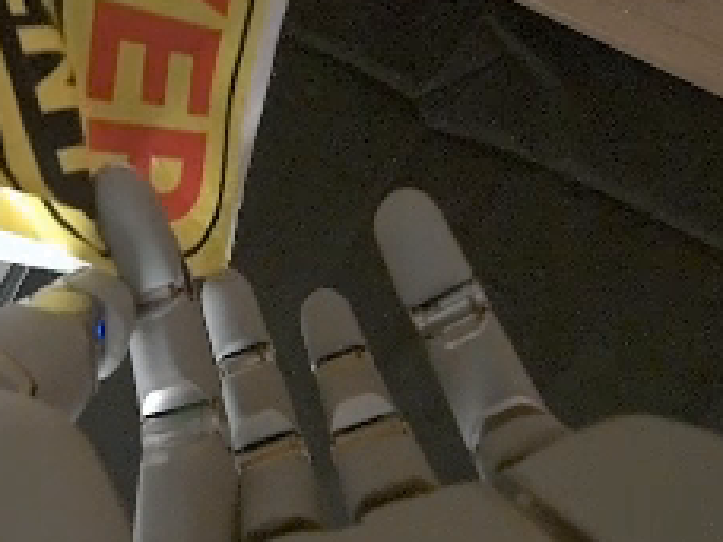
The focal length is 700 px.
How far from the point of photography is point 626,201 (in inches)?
23.07

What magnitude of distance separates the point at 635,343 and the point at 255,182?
1.189ft

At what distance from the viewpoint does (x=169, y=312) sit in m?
0.133

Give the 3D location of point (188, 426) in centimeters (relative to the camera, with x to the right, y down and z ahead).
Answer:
(-3.2, 2.6, 12.6)

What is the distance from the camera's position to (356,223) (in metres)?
0.664

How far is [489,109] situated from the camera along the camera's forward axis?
25.50 inches

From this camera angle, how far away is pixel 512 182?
62.3 centimetres

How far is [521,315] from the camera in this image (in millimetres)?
586

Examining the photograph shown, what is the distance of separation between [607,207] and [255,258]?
0.297 meters

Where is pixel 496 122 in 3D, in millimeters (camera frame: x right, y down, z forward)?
(100, -108, 642)

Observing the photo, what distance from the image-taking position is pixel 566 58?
63.5 cm

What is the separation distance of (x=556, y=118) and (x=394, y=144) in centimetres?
12.9

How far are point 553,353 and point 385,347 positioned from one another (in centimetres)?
12.7

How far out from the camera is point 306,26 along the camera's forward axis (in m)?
0.750

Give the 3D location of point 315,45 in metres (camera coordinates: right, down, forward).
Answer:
(-0.053, -0.202, 0.739)

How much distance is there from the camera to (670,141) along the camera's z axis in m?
0.587
